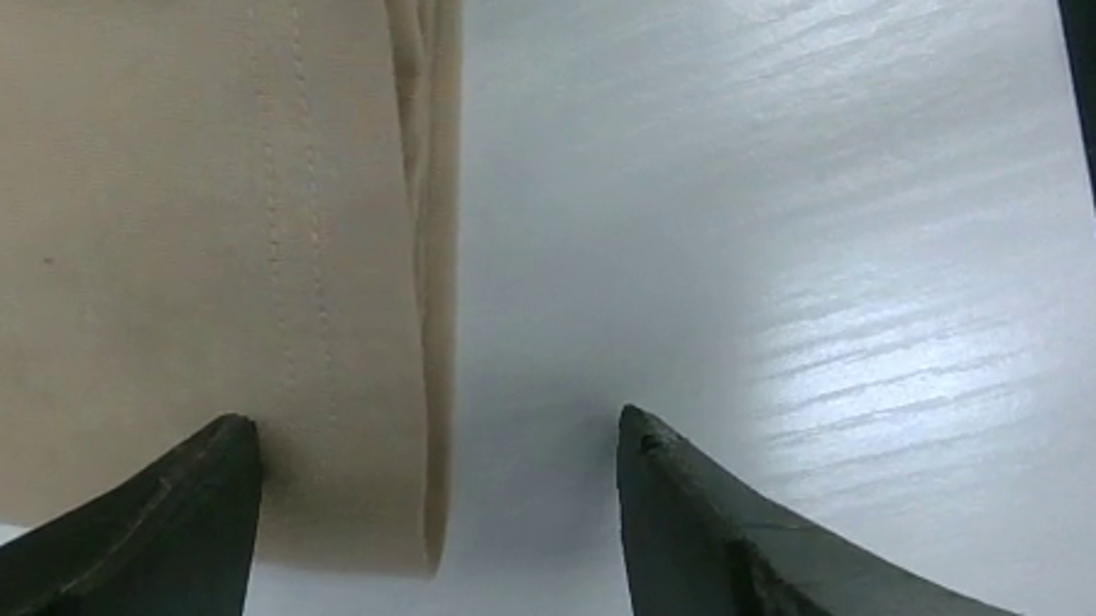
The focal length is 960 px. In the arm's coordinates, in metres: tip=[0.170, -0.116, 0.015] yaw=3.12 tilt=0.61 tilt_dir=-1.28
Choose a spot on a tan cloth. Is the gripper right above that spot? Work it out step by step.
Tan cloth: at (50, 40)
Where the gripper would land: (438, 431)
Offset right in the image ~ -0.060 m
Offset up in the image ~ 0.060 m
Image right, in the arm's axes = (cos(yaw), sin(yaw)) = (cos(3.12), sin(3.12)) = (-1.000, 0.022)
Image up, in the arm's axes = (-sin(yaw), cos(yaw)) = (-0.022, -1.000)
Move = offset right * image right + offset up * image up = -0.060 * (-1.000, 0.022) + 0.060 * (-0.022, -1.000) = (0.059, -0.061) m
Goal = tip + move = (0.170, -0.116) + (0.059, -0.061) = (0.229, -0.177) m
Distance to move = sqrt(0.059**2 + (-0.061)**2) = 0.085 m
Lined up (within 0.02 m)? 0.085 >= 0.02, so no
